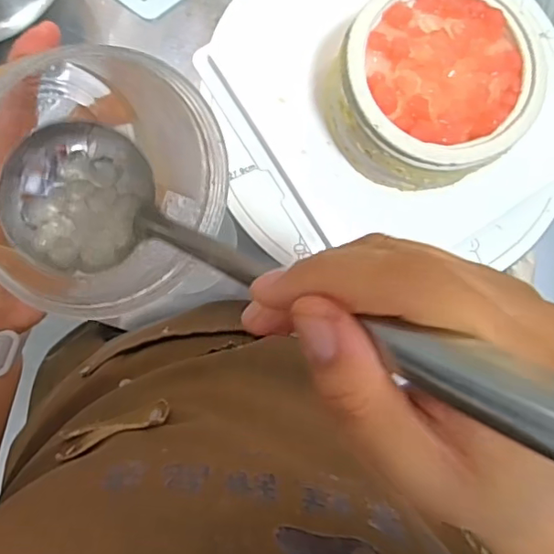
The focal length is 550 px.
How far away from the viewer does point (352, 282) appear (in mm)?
152

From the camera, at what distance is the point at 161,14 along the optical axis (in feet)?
1.733

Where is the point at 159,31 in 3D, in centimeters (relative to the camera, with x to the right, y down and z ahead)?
(-12.2, -25.6, 52.8)

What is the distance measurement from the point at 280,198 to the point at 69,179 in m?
0.198

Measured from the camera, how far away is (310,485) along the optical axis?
262mm

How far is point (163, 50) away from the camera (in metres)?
0.529

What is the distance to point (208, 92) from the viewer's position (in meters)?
0.396

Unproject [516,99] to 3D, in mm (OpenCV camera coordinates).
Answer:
(145, -112, 340)

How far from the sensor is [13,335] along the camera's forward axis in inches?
11.44

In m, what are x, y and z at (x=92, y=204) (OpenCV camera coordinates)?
(-0.083, -0.034, 0.235)

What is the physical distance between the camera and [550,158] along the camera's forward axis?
17.37 inches

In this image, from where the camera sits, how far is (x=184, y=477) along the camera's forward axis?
0.831 feet

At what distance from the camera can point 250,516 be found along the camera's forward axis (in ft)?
0.776

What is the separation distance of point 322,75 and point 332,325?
0.290 meters

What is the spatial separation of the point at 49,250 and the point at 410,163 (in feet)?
0.720

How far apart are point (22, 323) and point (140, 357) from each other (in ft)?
0.381
